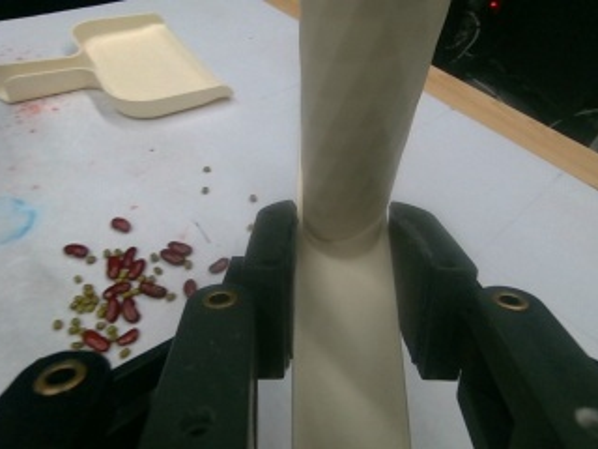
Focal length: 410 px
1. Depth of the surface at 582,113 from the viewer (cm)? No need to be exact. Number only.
147
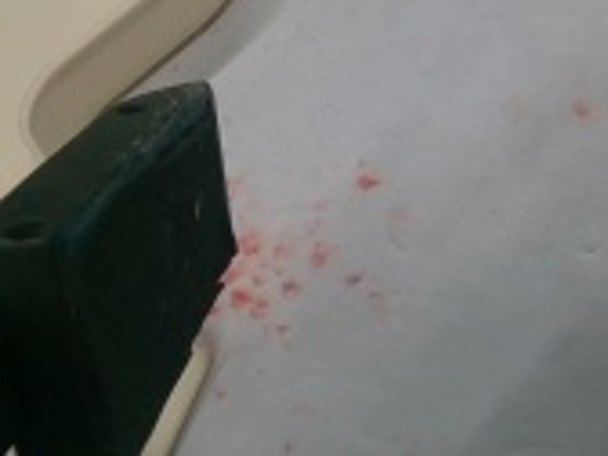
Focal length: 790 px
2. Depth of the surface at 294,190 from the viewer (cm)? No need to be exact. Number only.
17
